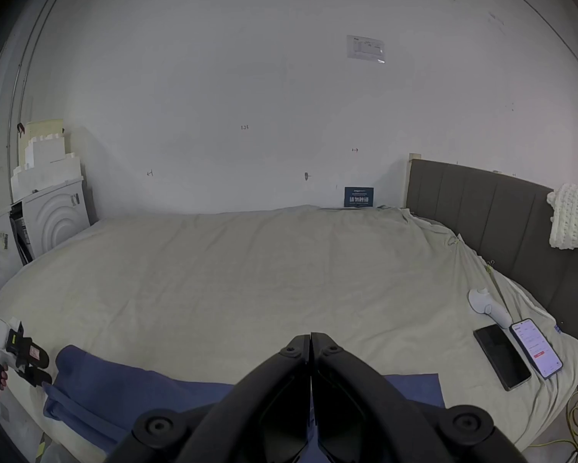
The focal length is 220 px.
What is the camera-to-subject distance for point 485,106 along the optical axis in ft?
3.041

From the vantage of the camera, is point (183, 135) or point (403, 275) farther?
point (183, 135)

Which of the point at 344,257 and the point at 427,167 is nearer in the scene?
the point at 344,257

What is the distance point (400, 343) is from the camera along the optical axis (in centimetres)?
32.4

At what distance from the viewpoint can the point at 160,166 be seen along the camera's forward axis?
1175mm

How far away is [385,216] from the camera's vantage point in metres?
0.962

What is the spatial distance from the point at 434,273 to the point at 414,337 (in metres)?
0.243

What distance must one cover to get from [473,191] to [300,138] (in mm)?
884

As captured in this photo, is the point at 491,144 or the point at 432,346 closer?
the point at 432,346

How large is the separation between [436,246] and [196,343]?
75.0 cm

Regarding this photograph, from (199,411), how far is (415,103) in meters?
1.476

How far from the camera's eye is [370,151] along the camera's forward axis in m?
1.127

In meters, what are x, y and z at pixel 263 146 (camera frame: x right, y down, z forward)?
(-0.148, -0.466, 1.140)

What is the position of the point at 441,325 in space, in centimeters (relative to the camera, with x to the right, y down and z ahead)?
(30.5, 19.0, 33.9)

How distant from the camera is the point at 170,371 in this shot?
29.0 centimetres

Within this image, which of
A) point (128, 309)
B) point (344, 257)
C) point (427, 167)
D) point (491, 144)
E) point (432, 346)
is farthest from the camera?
point (491, 144)

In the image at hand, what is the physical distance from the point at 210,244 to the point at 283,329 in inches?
18.64

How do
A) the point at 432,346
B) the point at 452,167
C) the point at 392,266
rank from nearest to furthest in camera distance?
the point at 432,346 < the point at 392,266 < the point at 452,167

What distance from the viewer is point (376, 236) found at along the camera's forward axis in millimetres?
751

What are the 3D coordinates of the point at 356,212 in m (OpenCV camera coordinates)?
(0.339, -0.097, 1.056)

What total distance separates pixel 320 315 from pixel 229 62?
4.305ft

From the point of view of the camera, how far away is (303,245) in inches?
28.38

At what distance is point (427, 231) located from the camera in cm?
74.4
